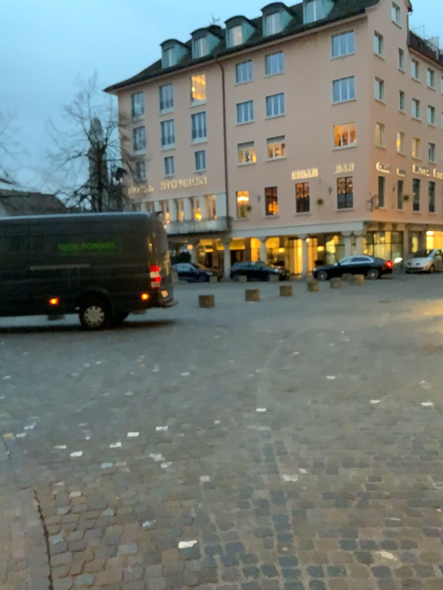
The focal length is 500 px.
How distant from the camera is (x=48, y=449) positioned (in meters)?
3.95

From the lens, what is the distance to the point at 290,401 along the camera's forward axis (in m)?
4.90

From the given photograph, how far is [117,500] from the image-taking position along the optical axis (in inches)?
117

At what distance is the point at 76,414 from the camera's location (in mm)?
4863

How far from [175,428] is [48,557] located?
192 centimetres

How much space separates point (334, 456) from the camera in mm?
3492

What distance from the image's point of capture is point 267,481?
313 cm

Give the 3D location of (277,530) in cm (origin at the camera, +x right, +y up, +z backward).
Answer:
(29, -124, -255)

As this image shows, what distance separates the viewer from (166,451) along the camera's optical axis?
375cm

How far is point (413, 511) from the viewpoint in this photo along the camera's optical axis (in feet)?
8.82

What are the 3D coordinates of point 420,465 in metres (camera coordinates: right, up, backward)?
(1.31, -1.17, -3.27)

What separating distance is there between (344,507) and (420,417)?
1.79 m

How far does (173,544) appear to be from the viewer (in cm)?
247

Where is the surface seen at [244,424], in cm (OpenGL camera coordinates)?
(21, -117, -429)
